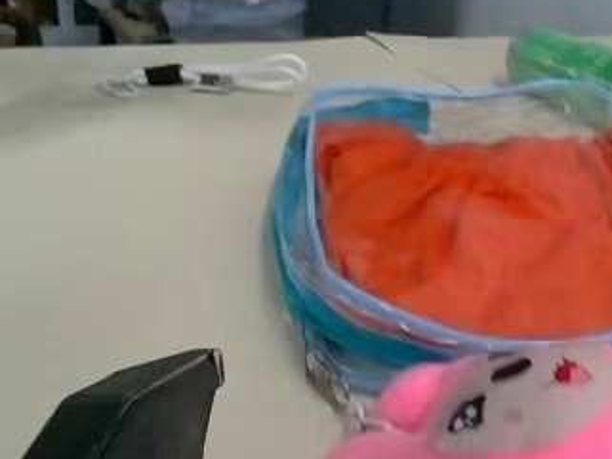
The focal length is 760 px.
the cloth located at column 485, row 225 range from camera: 33 cm.
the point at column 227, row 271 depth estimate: 35 cm.
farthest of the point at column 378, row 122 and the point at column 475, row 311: The point at column 378, row 122.
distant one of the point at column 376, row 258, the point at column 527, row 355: The point at column 376, row 258.
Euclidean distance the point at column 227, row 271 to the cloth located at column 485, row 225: 12 cm.
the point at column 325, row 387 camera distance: 27 cm.
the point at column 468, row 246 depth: 32 cm.
